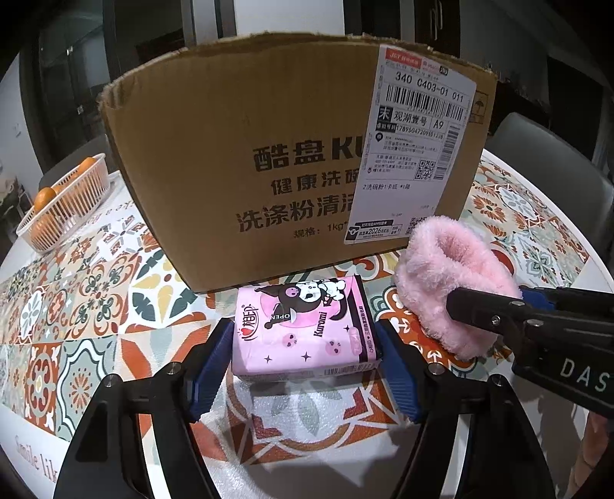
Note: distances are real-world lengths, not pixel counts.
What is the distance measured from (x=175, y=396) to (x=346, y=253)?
13.9 cm

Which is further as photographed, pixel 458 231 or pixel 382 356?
pixel 458 231

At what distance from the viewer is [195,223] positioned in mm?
117

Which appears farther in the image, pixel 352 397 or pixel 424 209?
pixel 424 209

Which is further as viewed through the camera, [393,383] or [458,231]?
[458,231]

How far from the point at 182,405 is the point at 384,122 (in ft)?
0.489

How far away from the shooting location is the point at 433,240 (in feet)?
0.395

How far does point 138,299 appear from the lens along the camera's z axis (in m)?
0.164

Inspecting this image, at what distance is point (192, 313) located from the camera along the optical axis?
0.155 meters

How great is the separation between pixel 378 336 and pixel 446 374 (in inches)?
1.71

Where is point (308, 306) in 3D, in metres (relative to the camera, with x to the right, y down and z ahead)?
(0.002, 0.023, 0.121)

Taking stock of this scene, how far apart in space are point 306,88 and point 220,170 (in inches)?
2.13

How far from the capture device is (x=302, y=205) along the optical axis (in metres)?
0.127

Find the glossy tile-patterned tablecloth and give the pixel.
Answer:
(96, 288)

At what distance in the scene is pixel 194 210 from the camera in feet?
0.365

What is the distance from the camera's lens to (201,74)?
65 mm

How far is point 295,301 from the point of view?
123 millimetres

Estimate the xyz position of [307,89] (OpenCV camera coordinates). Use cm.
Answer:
(0.1, -7.3, 8.2)

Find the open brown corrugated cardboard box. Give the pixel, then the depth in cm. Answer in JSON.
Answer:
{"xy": [269, 154], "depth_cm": 10.1}
